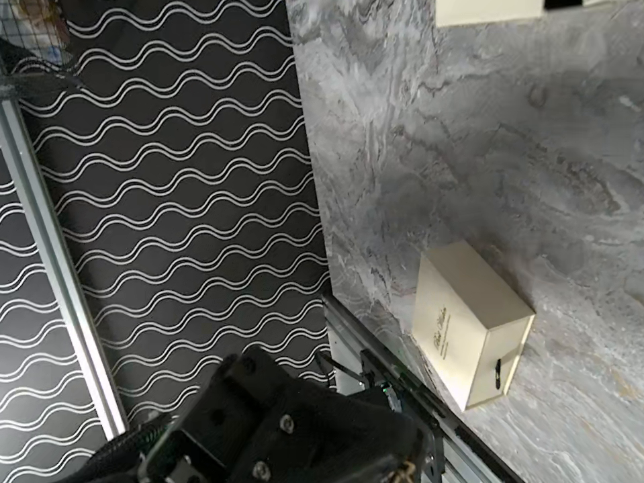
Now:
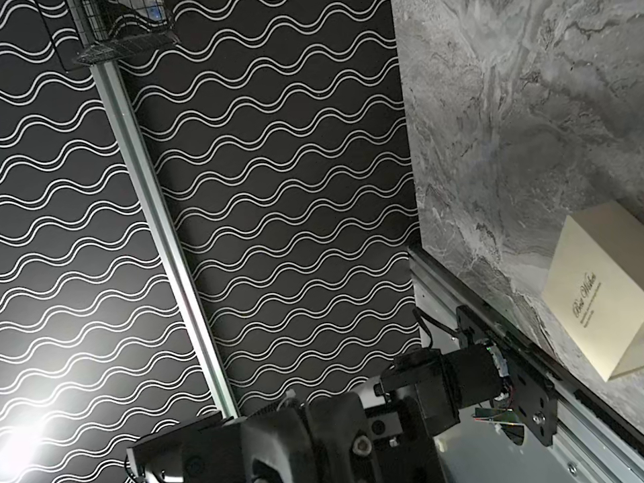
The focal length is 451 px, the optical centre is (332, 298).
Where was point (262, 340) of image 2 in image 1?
[170, 389]
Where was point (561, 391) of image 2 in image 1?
[444, 428]
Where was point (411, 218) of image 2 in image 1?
[323, 267]
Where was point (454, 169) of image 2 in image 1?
[351, 217]
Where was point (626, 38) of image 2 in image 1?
[458, 95]
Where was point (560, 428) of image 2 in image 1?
[447, 467]
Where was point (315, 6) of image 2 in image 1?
[226, 64]
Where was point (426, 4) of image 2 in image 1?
[320, 66]
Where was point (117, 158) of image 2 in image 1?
[12, 198]
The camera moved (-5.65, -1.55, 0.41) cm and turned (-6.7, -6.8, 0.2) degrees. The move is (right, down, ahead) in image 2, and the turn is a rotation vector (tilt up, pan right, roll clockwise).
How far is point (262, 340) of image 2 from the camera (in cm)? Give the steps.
Match in image 1: (170, 389)
Lens distortion: small
Without the rotation = (170, 389) rotated by (6.7, 6.8, -0.2) degrees = (231, 333)
Parallax in x = 231 - 262 = -31 px
Pixels from centre = 231 - 332 = -101 px
Depth = (focal length * move right - pixels from centre * move ahead) / parallax = (451 * (-5.65) - (-101) * 0.41) / (-31) = (-2548.15 - (-41.41)) / (-31) = -2506.74 / (-31) = 80.9 cm
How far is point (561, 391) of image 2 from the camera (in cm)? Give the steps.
Match in image 1: (444, 428)
Lens distortion: small, but non-square pixels can throw off triangulation
Depth: about 43.1 cm
